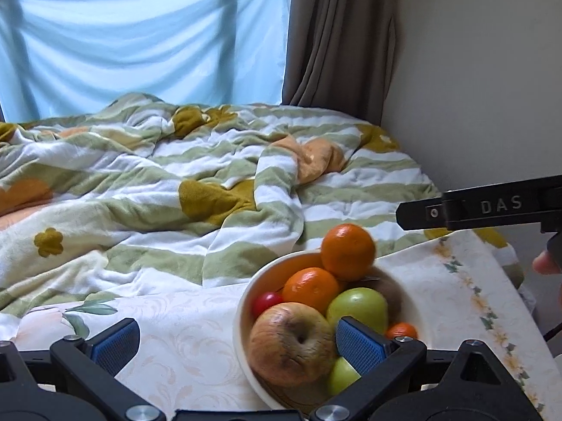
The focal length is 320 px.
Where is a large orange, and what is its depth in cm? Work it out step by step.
Location: (349, 249)
Opposite edges: (333, 274), (362, 227)
Size in pixels = sqrt((362 - 333)^2 + (274 - 227)^2) = 55 px
Physical size ≈ 5.3 cm
Distance from the camera = focal length * physical size / size in pixels = 320 * 5.3 / 55 = 30.8 cm
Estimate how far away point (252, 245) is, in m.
0.54
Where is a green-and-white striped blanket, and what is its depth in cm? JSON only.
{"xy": [145, 194], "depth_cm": 66.2}
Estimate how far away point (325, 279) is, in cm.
28.8
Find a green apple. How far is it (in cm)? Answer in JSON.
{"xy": [363, 304], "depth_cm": 24.4}
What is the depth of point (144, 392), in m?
0.25
